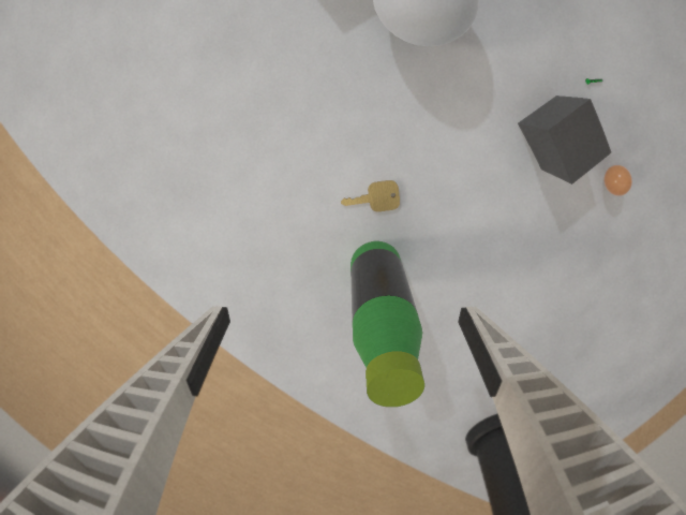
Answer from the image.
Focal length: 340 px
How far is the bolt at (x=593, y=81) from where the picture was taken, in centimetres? 20.2
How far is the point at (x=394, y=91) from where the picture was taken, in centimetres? 22.2
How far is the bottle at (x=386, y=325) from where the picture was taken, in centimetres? 18.1
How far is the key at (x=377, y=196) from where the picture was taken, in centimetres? 25.5
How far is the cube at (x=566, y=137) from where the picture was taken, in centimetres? 18.8
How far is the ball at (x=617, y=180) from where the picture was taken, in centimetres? 22.0
